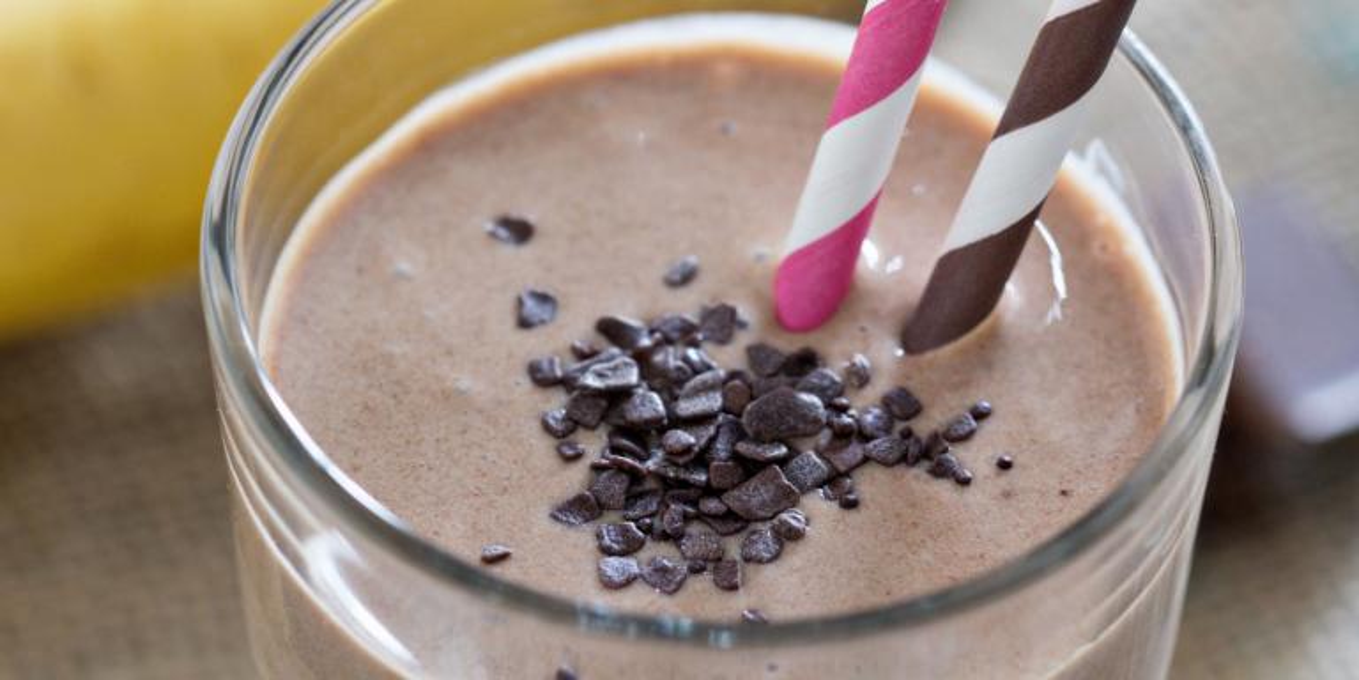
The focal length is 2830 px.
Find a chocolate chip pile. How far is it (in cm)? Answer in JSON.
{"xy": [719, 443], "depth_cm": 20.9}
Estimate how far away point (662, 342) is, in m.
0.218
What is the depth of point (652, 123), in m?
0.240
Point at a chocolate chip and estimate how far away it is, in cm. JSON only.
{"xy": [761, 494], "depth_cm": 20.6}
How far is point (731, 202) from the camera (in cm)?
23.3
